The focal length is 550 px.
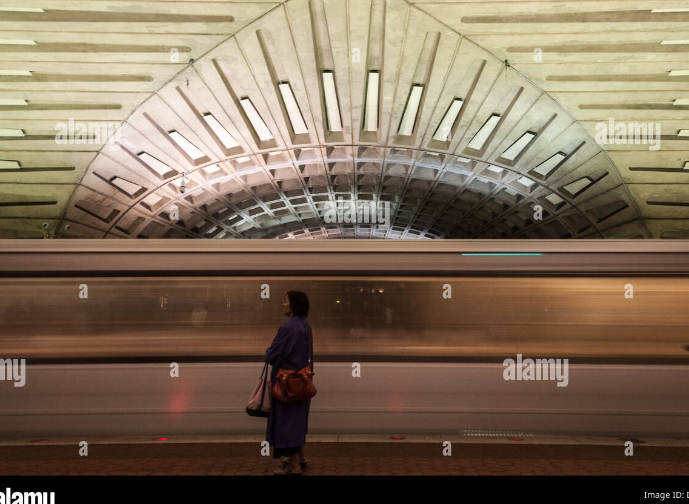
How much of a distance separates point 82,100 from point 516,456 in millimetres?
13353

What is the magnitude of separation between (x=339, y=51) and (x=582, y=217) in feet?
42.4

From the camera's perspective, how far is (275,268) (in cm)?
660

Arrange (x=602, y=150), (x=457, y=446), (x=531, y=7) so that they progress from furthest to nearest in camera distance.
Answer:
(x=602, y=150) → (x=531, y=7) → (x=457, y=446)

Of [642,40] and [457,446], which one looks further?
[642,40]

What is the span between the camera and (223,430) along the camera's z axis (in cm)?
636

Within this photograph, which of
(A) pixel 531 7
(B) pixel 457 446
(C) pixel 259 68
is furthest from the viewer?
(C) pixel 259 68

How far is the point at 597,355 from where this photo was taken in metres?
6.33

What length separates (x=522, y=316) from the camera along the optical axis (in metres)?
6.43

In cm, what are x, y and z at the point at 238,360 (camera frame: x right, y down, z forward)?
(-124, 127, 645)

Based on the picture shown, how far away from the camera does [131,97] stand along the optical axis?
13969 millimetres

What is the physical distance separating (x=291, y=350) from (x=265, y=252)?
218 cm

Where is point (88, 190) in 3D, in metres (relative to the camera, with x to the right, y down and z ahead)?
(-8.37, -2.03, 18.08)

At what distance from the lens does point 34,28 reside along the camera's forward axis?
11.3 meters

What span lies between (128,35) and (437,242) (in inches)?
349

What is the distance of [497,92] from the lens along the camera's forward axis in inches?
543

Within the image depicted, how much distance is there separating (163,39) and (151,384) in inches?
333

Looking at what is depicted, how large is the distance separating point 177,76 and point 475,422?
10.9 metres

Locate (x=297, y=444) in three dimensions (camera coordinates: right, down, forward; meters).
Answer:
(-0.40, 1.63, 4.68)

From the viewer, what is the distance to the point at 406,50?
12339 millimetres

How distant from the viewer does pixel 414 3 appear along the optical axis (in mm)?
10777

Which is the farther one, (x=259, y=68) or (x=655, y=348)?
(x=259, y=68)
